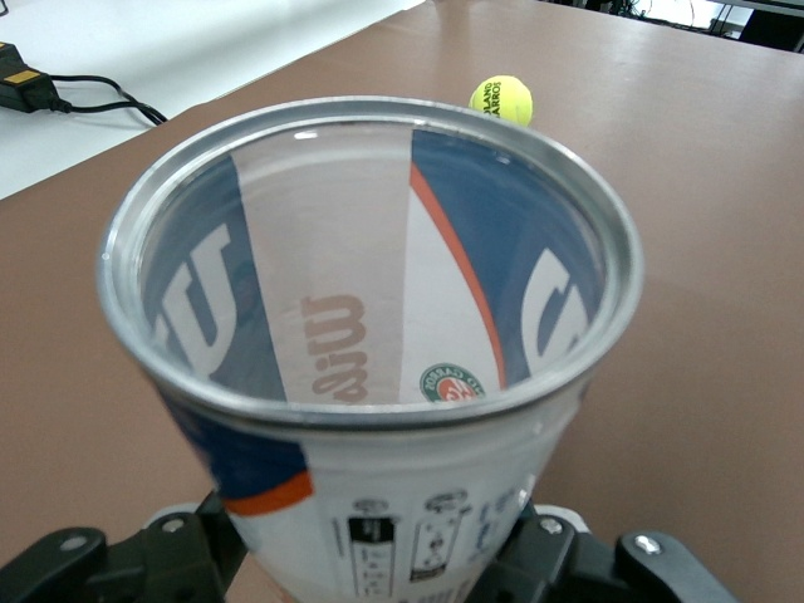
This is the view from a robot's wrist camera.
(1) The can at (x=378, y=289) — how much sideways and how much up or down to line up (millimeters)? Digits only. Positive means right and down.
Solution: [+2, -68]
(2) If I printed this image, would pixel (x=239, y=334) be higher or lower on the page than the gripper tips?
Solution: higher
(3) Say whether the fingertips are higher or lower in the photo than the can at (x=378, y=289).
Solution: lower
